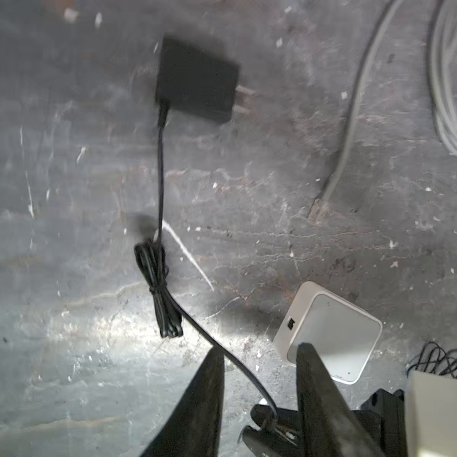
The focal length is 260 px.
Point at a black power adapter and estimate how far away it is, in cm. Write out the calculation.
Pixel: (197, 78)
Opposite edges: (159, 69), (235, 91)
Size in pixels = sqrt((235 - 159)^2 + (91 - 69)^2) = 79 px
Actual size: about 4.9 cm
Distance from the camera = focal length * actual size / size in pixels = 260 * 4.9 / 79 = 16.1 cm
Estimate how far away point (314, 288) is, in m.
0.237
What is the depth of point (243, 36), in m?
0.190
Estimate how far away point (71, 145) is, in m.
0.161
